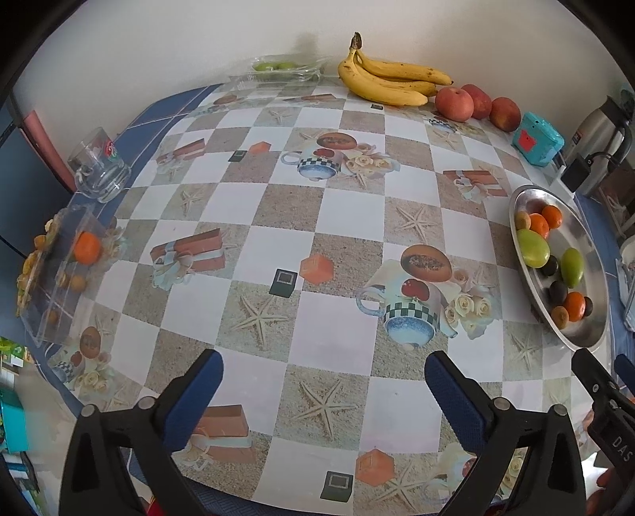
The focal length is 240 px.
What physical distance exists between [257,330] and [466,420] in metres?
0.166

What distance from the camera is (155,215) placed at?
0.251 m

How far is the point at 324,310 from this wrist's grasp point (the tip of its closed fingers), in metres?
0.070

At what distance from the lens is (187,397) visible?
7.2 centimetres

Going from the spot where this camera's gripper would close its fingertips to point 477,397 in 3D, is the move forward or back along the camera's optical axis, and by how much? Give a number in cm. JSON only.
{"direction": "back", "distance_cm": 6.4}

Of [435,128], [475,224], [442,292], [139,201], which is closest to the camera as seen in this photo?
[442,292]

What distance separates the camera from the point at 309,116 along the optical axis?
0.315 metres

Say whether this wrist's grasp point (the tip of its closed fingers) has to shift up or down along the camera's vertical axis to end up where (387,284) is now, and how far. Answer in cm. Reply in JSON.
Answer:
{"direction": "up", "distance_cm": 3.0}

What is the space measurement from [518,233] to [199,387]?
0.307m

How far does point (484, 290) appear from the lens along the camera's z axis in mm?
203

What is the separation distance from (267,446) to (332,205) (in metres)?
0.232

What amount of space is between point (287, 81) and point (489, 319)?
0.553m

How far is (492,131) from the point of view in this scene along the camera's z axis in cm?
32.3

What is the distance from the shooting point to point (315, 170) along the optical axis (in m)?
0.266

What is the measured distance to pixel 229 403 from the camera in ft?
0.555

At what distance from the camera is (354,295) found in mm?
204

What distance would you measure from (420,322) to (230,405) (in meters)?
0.171

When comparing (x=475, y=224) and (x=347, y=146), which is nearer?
(x=475, y=224)

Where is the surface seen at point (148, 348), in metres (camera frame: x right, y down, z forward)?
(-0.168, 0.067, 0.186)

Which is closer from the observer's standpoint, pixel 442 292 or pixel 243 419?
pixel 243 419

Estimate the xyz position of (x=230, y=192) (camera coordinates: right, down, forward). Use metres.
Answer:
(-0.106, -0.101, 0.257)

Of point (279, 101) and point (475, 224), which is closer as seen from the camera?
point (475, 224)

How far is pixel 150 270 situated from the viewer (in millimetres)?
220

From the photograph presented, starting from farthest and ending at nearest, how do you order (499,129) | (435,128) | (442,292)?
(499,129)
(435,128)
(442,292)

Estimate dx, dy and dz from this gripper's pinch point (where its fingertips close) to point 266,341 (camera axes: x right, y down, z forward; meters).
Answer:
(-0.045, 0.016, 0.061)

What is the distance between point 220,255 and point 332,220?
0.381ft

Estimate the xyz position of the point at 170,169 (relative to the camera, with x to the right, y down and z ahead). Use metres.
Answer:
(-0.226, -0.164, 0.286)
